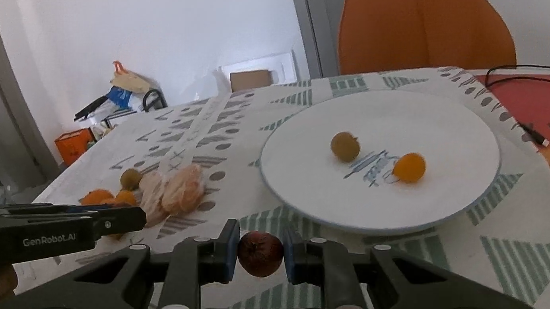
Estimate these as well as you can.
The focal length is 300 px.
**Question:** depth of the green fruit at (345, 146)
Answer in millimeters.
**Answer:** It's 267 mm away.

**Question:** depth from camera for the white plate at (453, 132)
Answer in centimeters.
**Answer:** Maybe 23.2 cm.

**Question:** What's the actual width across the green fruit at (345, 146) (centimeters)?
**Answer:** The green fruit at (345, 146): about 2.7 cm.

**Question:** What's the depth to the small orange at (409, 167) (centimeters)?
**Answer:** 21.9 cm, roughly.

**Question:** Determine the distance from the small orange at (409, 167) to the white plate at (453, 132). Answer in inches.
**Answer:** Around 2.6 in, point to point.

